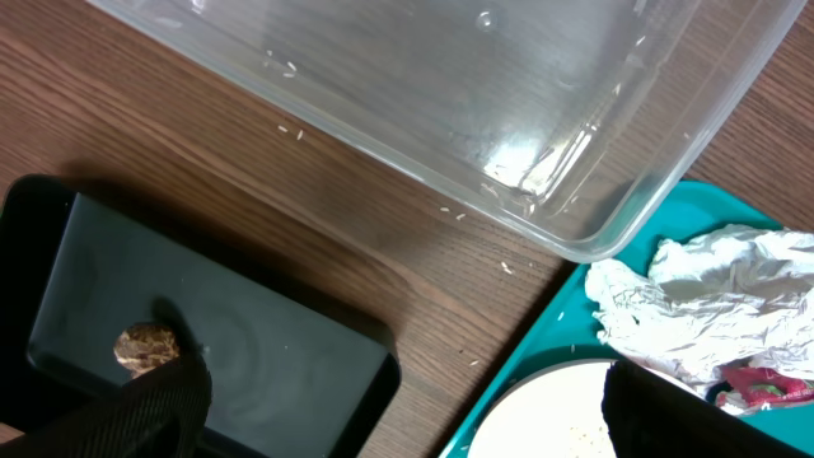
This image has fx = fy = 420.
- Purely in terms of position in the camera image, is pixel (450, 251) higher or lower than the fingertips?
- higher
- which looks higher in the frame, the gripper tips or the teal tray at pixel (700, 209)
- the teal tray at pixel (700, 209)
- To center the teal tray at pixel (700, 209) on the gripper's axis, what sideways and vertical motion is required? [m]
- right 0.189 metres, down 0.032 metres
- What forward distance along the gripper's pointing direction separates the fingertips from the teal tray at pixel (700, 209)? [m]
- 0.173 metres
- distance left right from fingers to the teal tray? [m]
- right 0.189 metres
